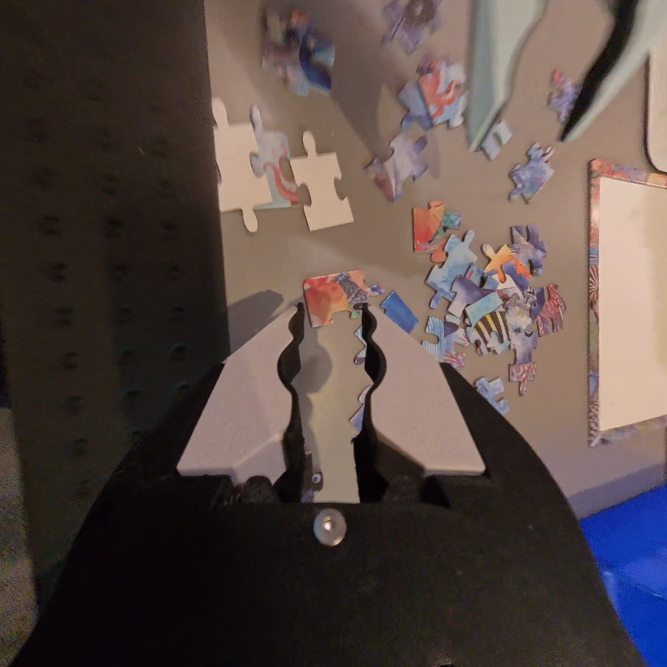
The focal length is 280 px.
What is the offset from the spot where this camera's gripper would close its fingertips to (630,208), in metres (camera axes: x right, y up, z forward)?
(0.329, 0.123, 0.158)

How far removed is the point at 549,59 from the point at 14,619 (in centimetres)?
148.4

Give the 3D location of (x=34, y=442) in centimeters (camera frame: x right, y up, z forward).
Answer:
(-14.3, -5.2, 13.3)

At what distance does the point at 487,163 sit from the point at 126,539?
31.7cm

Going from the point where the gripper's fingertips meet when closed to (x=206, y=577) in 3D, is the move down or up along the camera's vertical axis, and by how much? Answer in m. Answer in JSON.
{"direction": "down", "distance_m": 0.053}

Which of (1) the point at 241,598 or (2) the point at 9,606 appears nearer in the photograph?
(1) the point at 241,598

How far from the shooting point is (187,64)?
0.152 metres

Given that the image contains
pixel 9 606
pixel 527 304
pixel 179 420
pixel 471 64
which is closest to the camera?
pixel 179 420

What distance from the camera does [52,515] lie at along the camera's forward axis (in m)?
0.136

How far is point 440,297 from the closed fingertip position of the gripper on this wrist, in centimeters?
11.8

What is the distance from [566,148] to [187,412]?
0.390 metres

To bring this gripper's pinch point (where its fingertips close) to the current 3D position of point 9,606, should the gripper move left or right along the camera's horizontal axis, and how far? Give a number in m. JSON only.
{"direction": "left", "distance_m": 0.821}

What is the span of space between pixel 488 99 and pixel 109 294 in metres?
0.202

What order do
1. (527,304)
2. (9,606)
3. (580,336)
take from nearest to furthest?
(527,304) → (580,336) → (9,606)

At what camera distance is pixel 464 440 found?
2.71 inches

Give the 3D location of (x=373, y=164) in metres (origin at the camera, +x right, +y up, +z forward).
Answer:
(0.029, 0.125, 0.207)

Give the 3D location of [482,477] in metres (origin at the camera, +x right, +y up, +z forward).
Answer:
(0.033, -0.032, 0.061)

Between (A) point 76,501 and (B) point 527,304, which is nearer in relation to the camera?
(A) point 76,501

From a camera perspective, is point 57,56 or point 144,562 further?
point 57,56

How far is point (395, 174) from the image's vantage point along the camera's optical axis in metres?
0.213

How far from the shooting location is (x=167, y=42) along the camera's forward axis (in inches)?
5.72

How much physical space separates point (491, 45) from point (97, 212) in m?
0.189

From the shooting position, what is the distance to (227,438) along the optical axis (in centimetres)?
6.8

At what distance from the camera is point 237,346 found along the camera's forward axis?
0.181m

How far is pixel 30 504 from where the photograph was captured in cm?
13.4

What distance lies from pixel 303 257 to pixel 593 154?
1.083 ft

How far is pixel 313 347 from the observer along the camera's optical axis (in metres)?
0.198
